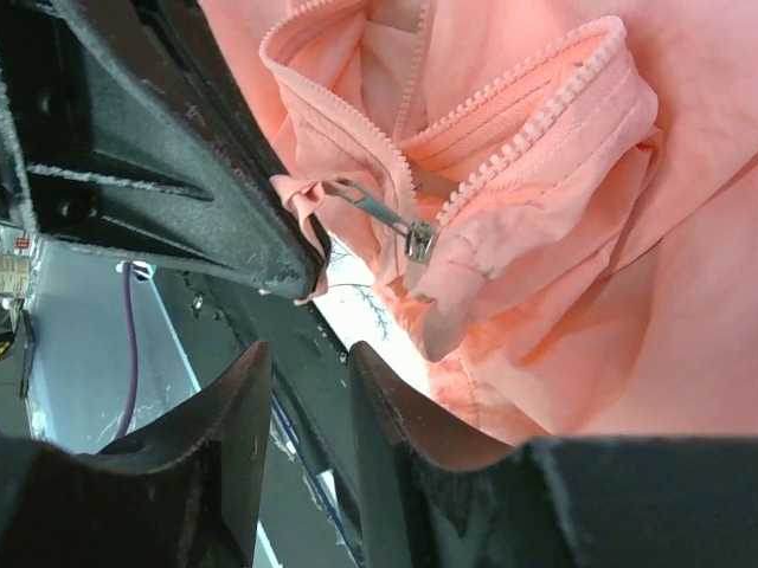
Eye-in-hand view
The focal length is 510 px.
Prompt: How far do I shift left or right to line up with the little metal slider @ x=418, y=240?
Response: Roughly 29 mm to the right.

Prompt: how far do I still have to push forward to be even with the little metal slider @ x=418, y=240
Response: About 15 mm, forward only.

